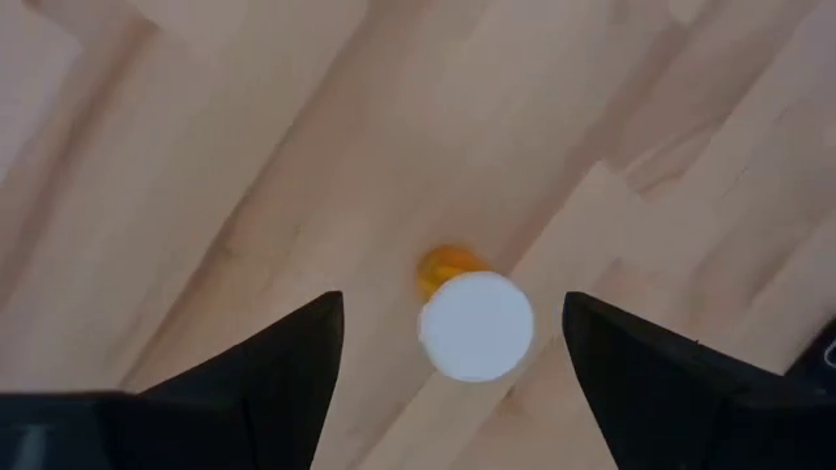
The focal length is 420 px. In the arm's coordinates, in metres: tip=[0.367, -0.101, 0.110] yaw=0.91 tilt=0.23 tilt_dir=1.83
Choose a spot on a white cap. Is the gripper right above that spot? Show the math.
White cap: at (477, 313)
Where the gripper would land: (410, 238)
Error right in the picture: about 0.020 m
Error up in the picture: about -0.020 m
Picture right, in the arm's axes = (cos(yaw), sin(yaw)) = (cos(0.91), sin(0.91)) = (0.614, 0.790)
Picture up, in the arm's axes = (-sin(yaw), cos(yaw)) = (-0.790, 0.614)
Move = error right * picture right + error up * picture up = 0.020 * (0.614, 0.790) + (-0.020) * (-0.790, 0.614) = (0.028, 0.004) m
Target = tip + move = (0.367, -0.101) + (0.028, 0.004) = (0.395, -0.097) m
Distance to move = sqrt(0.028^2 + 0.004^2) = 0.028 m
Lined up (within 0.02 m)? 0.028 >= 0.02, so no
